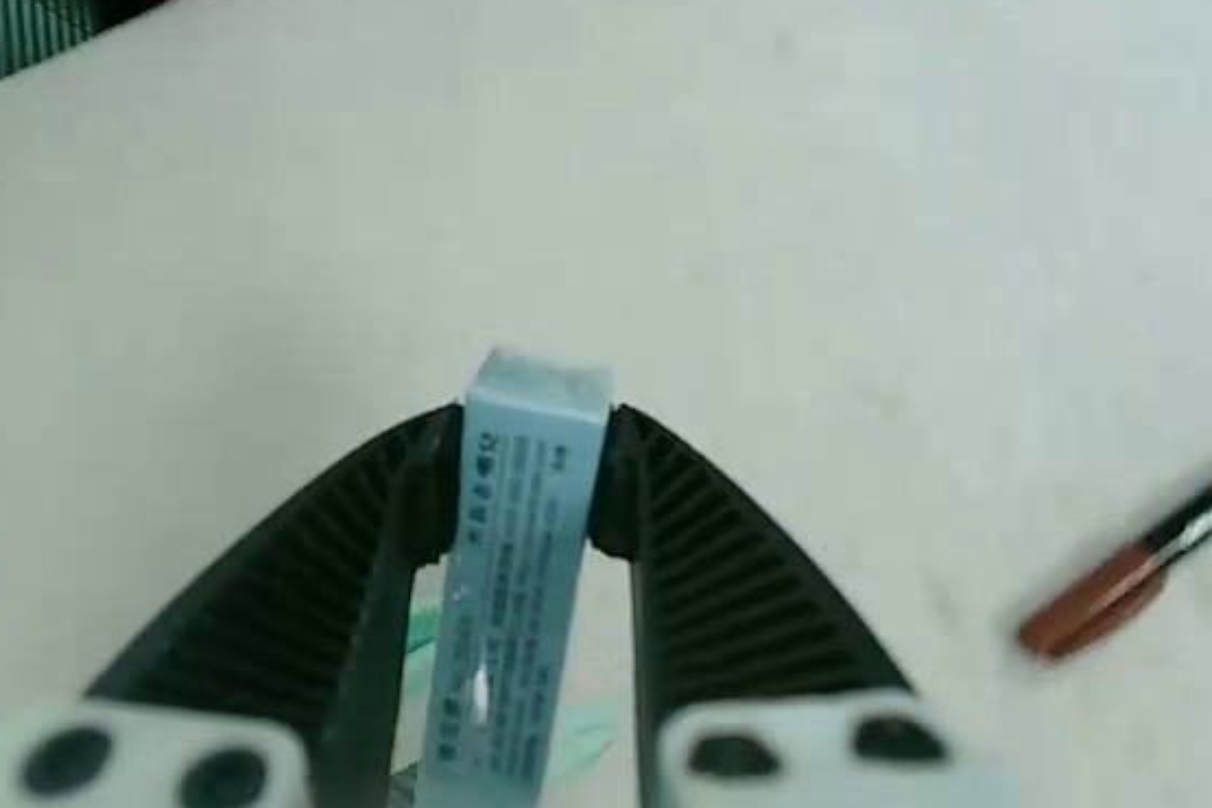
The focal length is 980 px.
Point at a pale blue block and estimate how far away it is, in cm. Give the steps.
Location: (514, 592)
Opposite edges: (445, 578), (575, 595)
Apparent size = √((575 − 445)² + (595 − 578)²) = 131 px
Real size ≈ 1.8 cm
Distance from the camera = focal length × real size / apparent size = 980 × 1.8 / 131 = 13.5 cm
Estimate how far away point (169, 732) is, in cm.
7.5
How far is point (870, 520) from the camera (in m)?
0.307
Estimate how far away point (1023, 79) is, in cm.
32.3
